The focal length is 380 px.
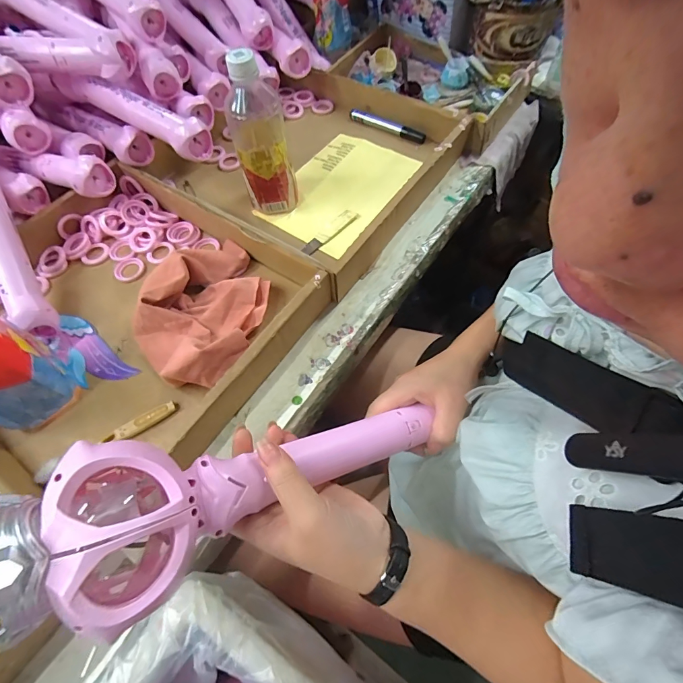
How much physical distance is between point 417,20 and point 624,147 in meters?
0.797

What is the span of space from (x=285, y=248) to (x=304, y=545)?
0.312m

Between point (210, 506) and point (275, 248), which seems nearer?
point (210, 506)

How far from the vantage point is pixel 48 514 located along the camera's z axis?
190mm

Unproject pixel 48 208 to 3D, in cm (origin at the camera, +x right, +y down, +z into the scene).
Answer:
(-37.5, -17.0, 48.5)

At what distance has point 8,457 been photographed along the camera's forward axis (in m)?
0.370

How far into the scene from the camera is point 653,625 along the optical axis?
13.7 centimetres

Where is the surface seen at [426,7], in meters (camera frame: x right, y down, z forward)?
(0.142, -0.556, 0.630)

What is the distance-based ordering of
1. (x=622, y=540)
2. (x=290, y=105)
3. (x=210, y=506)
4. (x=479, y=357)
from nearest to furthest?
1. (x=622, y=540)
2. (x=210, y=506)
3. (x=479, y=357)
4. (x=290, y=105)

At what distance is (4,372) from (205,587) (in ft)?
0.834

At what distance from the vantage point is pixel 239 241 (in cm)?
47.7

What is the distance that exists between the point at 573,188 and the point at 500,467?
236 mm

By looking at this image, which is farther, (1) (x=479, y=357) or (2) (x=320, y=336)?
(2) (x=320, y=336)

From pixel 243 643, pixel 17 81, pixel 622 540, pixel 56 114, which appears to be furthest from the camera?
pixel 56 114

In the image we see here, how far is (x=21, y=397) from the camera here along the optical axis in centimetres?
35.7

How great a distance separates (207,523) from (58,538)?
0.075 m

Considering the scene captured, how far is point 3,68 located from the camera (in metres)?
0.401

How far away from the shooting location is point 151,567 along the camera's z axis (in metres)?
0.209

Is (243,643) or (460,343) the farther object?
(460,343)

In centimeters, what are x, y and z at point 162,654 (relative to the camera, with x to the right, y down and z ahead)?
(-13.4, 23.4, 28.3)

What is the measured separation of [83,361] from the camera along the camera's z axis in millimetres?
435

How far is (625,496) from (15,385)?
0.468 metres

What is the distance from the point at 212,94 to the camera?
55.9cm
